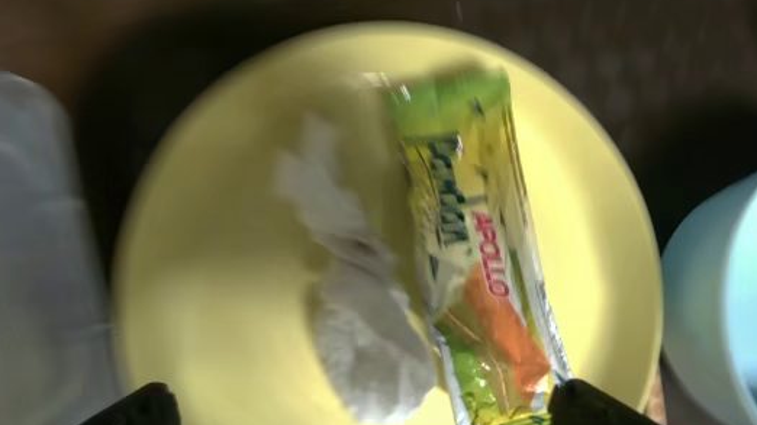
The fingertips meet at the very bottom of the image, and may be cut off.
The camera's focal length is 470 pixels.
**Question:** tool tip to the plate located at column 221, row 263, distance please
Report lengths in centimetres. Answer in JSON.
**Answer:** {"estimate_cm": 9.3}

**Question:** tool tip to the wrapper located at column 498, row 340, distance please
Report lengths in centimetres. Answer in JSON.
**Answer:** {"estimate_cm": 8.9}

